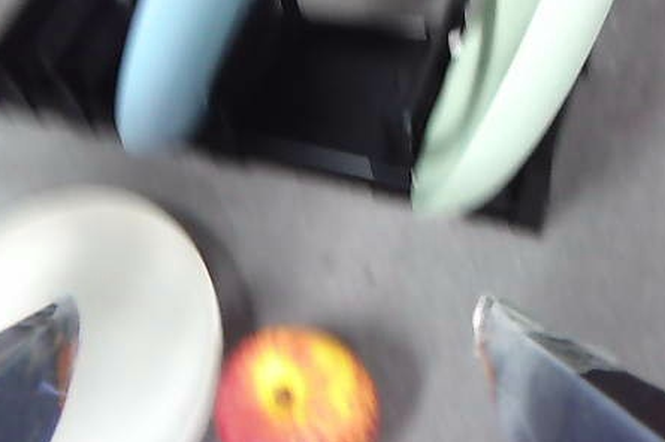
### would 7 centimetres of forward travel leave the gripper short of the apple near (293, 406)
yes

### Using the camera on my hand, how far up or down is the apple near (293, 406) from where I point? Answer in a sentence.
For the arm to point straight at the apple near (293, 406), its up/down shift in the gripper's own frame is 11.7 centimetres down.

### Exercise: find the lateral displacement from the fingertips to the apple near (293, 406). Answer in a sentence.
The left/right displacement of the apple near (293, 406) relative to the tool tip is 0.6 centimetres to the right.

